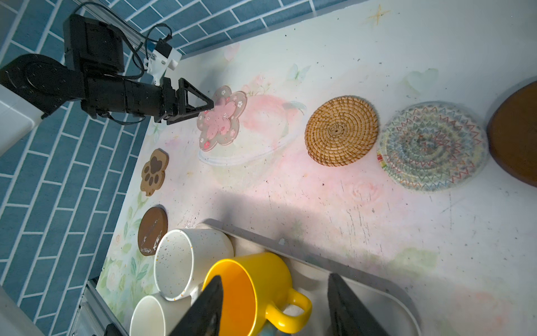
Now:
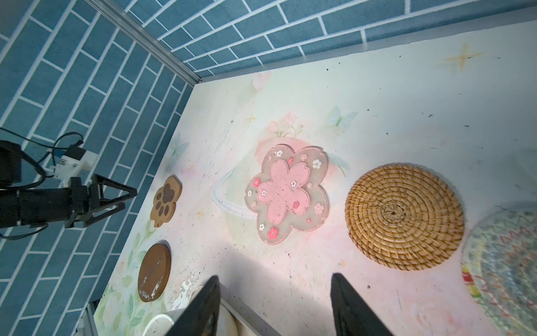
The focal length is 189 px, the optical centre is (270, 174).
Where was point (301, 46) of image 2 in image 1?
[263, 18]
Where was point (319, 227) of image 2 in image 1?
[287, 155]
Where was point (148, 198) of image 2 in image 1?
[135, 175]
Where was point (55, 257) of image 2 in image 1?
[49, 237]
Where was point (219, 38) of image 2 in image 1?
[188, 15]
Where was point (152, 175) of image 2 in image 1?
[135, 156]
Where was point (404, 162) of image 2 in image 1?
[342, 95]
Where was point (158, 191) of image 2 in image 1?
[145, 165]
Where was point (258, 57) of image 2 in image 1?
[227, 32]
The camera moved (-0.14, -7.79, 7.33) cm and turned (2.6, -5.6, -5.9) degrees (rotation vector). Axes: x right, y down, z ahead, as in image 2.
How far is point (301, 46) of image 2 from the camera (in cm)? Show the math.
Same point in image 1: (263, 18)
Lens distortion: small, but non-square pixels can throw off triangulation
Depth by eye ≈ 38.9 cm
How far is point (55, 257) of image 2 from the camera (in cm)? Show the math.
Same point in image 1: (49, 237)
Lens distortion: small, but non-square pixels can throw off triangulation
Depth by eye ≈ 49.2 cm
